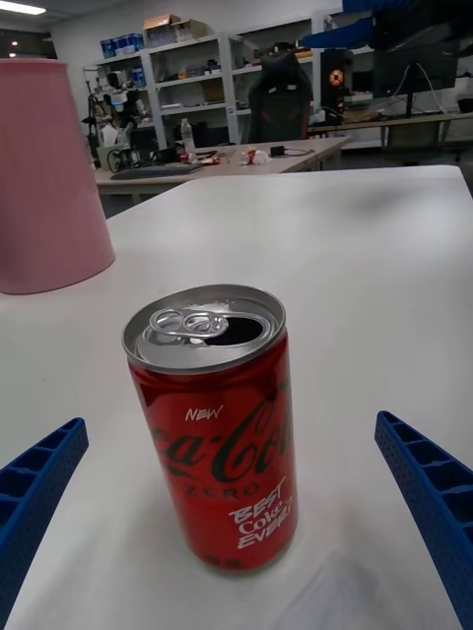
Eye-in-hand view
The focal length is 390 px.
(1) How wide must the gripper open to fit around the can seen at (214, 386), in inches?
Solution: 1.8 inches wide.
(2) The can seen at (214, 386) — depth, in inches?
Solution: Its depth is about 4.2 inches.
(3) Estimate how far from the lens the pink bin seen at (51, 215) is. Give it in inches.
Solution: The camera is 16.2 inches from the pink bin seen at (51, 215).
